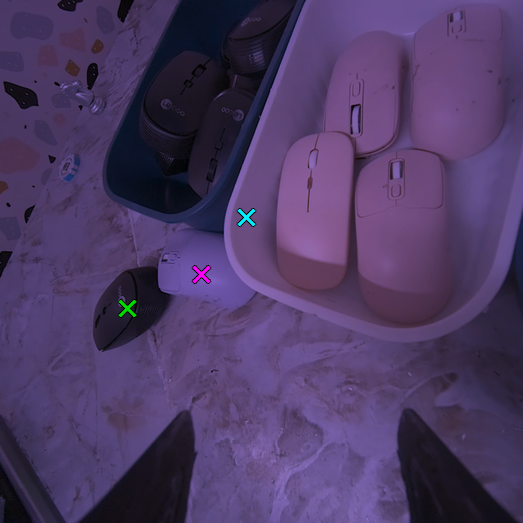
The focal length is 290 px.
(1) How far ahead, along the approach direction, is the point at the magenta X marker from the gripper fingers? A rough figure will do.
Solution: Roughly 14 centimetres.
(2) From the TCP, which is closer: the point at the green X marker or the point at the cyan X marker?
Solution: It's the point at the cyan X marker.
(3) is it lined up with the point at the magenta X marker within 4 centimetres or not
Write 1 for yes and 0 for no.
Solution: 0
